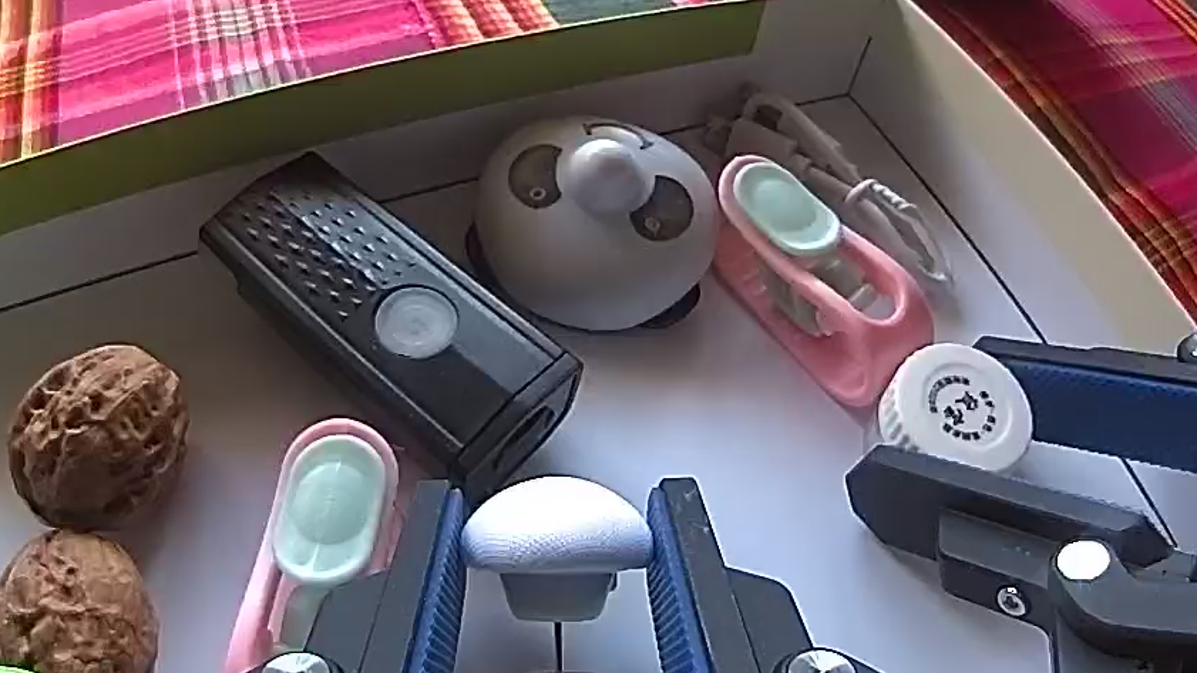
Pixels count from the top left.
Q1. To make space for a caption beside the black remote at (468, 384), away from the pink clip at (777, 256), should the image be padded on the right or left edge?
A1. Left.

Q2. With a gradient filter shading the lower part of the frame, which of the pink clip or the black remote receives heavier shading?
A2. The black remote.

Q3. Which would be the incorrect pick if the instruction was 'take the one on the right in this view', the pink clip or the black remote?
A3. The black remote.

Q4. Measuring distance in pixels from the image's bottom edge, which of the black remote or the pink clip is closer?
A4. The black remote.

